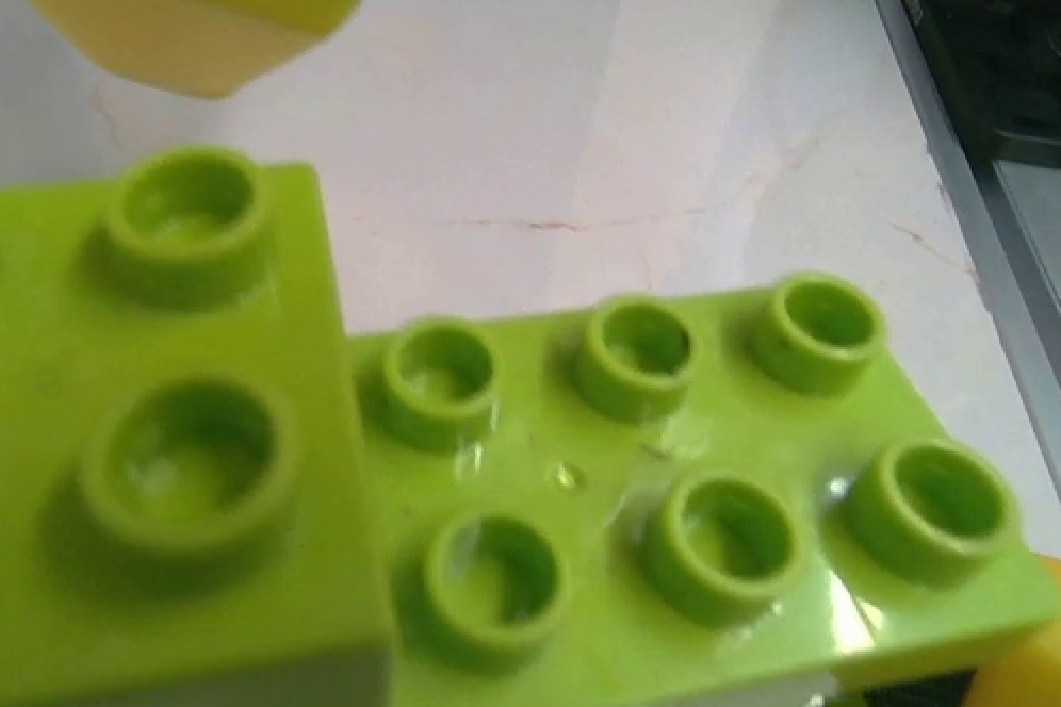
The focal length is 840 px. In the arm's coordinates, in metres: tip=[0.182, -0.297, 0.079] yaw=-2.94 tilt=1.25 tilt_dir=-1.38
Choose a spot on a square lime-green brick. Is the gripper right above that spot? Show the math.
Square lime-green brick: at (56, 426)
Going straight down, the gripper lands at: (430, 566)
Gap right in the image ~ -0.027 m
Gap up in the image ~ -0.012 m, after correcting for the viewing angle (in raw pixels, the point is above the landing spot)
Image right, in the arm's axes = (cos(yaw), sin(yaw)) = (cos(-2.94), sin(-2.94)) = (-0.980, -0.200)
Image up, in the arm's axes = (-sin(yaw), cos(yaw)) = (0.200, -0.980)
Move = gap right * image right + gap up * image up = -0.027 * (-0.980, -0.200) + (-0.012) * (0.200, -0.980) = (0.024, 0.017) m
Target = tip + move = (0.182, -0.297) + (0.024, 0.017) = (0.206, -0.280) m
Distance to move = sqrt(0.024**2 + 0.017**2) = 0.029 m
Lined up (within 0.02 m)? 0.029 >= 0.02, so no
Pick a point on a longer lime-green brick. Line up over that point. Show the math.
Longer lime-green brick: at (714, 490)
Going straight down, the gripper lands at: (430, 566)
Gap right in the image ~ 0.022 m
Gap up in the image ~ -0.007 m, after correcting for the viewing angle (in raw pixels, the point is above the landing spot)
Image right, in the arm's axes = (cos(yaw), sin(yaw)) = (cos(-2.94), sin(-2.94)) = (-0.980, -0.200)
Image up, in the arm's axes = (-sin(yaw), cos(yaw)) = (0.200, -0.980)
Move = gap right * image right + gap up * image up = 0.022 * (-0.980, -0.200) + (-0.007) * (0.200, -0.980) = (-0.023, 0.002) m
Target = tip + move = (0.182, -0.297) + (-0.023, 0.002) = (0.159, -0.295) m
Distance to move = sqrt((-0.023)**2 + 0.002**2) = 0.023 m
Already lined up (within 0.02 m)? 0.023 >= 0.02, so no
